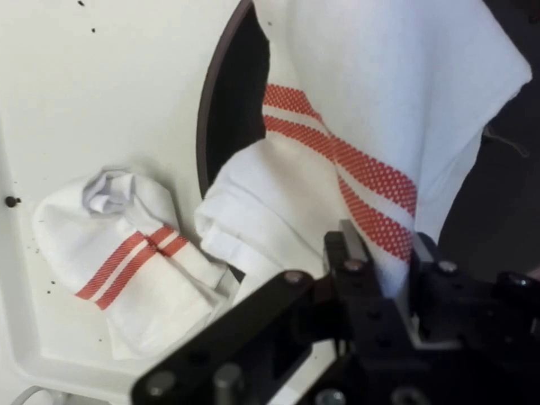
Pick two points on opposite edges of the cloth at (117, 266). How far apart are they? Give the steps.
True size: about 9.1 cm
Endpoints: (77, 296), (176, 223)
Size in pixels = sqrt((176 - 77)^2 + (296 - 223)^2) = 123 px
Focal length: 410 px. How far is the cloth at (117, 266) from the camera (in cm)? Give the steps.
Distance from the camera = focal length * true size / size in pixels = 410 * 9.1 / 123 = 30.3 cm
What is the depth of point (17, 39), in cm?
33.6
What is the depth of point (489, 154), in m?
0.288
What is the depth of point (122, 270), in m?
0.326
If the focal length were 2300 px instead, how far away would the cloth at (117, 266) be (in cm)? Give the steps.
Distance from the camera = focal length * true size / size in pixels = 2300 * 9.1 / 123 = 170.2 cm
